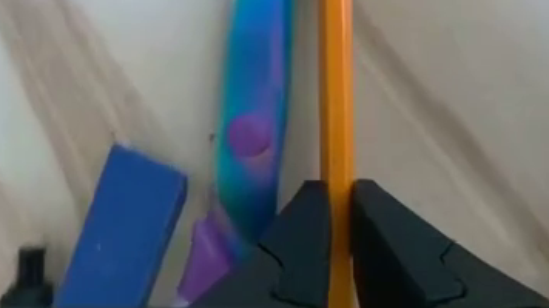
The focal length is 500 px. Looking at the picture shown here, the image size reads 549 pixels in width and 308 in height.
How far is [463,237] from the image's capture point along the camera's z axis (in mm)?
114

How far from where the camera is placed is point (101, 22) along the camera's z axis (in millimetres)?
129

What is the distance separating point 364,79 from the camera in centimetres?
11.8

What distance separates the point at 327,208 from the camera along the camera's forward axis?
91 mm

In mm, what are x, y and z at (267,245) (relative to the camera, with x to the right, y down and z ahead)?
(-1, 14, 76)

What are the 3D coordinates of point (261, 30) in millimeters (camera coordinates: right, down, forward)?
(-3, -29, 117)

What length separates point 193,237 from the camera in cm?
12.0

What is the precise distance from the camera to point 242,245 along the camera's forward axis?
11.7 cm

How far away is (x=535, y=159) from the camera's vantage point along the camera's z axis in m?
0.11

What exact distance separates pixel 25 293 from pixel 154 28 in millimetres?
72

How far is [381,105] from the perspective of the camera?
0.385ft

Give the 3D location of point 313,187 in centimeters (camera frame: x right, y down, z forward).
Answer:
(0.8, 0.7, 10.1)

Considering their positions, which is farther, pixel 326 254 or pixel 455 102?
pixel 455 102

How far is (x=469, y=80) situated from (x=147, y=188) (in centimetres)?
8.1

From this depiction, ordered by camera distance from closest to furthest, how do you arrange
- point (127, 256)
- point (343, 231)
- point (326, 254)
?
1. point (326, 254)
2. point (343, 231)
3. point (127, 256)

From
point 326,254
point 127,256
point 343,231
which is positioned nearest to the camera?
point 326,254

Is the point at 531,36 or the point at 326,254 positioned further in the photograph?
the point at 531,36

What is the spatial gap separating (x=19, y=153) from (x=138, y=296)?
1.94 inches

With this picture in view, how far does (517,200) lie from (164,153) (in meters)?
0.09

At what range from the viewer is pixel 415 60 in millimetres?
116

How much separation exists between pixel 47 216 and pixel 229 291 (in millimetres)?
86

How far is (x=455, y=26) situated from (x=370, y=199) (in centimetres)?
5.0
